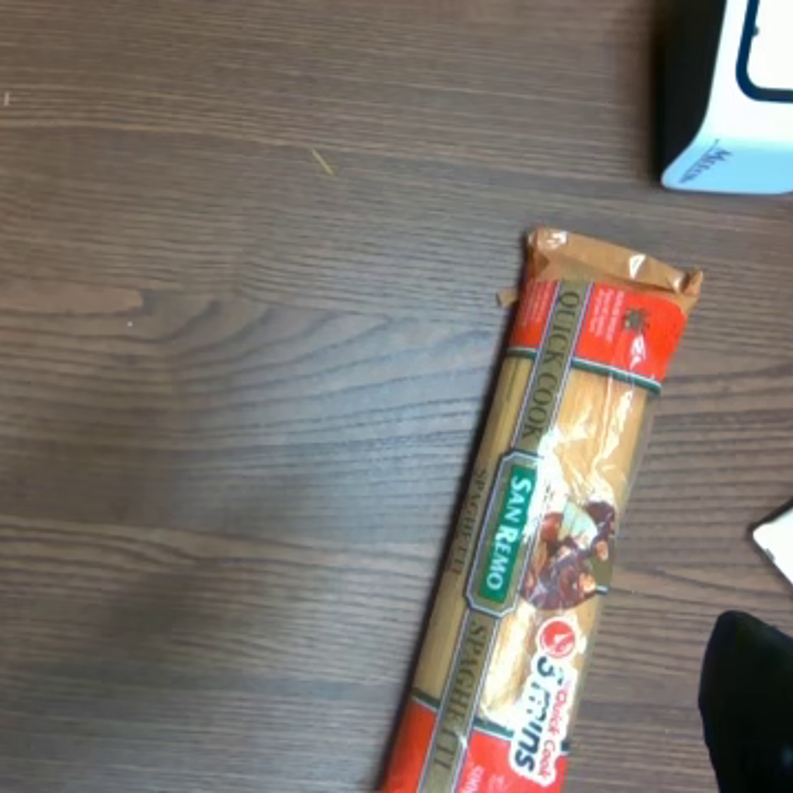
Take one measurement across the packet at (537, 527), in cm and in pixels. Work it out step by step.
True size ≈ 7.6 cm
Edges: (461, 508), (614, 548)
Apparent size = √((614 - 461)² + (548 - 508)²) = 158 px
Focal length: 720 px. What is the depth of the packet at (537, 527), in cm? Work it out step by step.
Distance = focal length · true size / apparent size = 720 · 7.6 / 158 = 34.6 cm
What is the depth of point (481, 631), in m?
0.346
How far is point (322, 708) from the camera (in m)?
0.371
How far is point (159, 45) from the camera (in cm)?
39.6
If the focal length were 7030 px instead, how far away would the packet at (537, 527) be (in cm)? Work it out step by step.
Distance = focal length · true size / apparent size = 7030 · 7.6 / 158 = 338.2 cm
